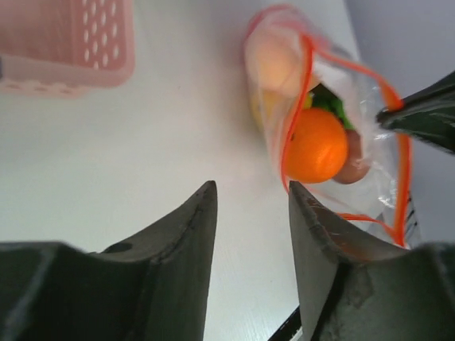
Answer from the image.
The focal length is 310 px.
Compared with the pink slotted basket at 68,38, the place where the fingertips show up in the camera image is lower.
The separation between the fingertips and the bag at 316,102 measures 0.194m.
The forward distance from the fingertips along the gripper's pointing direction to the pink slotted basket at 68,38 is 0.142m.
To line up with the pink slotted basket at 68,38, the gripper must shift left.
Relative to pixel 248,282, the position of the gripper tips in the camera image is higher.
